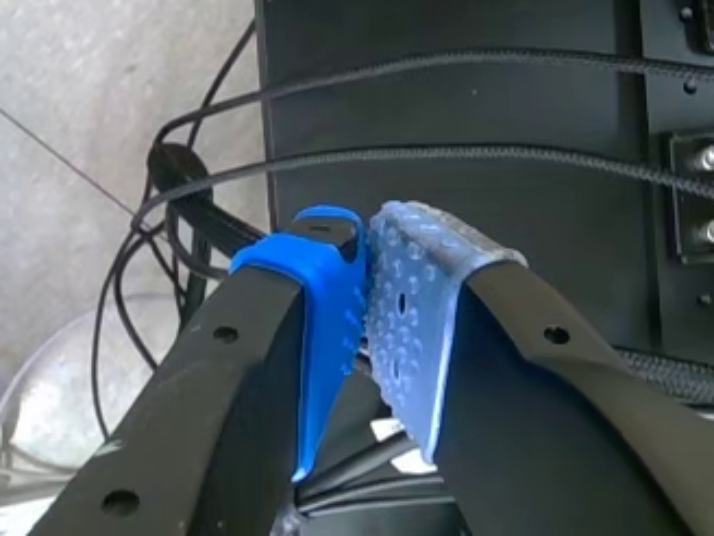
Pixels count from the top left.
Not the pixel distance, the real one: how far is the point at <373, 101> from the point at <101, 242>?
Roughly 51.5cm
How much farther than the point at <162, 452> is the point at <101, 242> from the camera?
Roughly 72.6cm
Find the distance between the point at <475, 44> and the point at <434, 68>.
Roughly 2.0cm
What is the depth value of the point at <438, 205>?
Roughly 35.8cm
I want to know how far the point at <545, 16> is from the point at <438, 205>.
Roughly 9.0cm
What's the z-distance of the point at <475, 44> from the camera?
Roughly 35.1cm
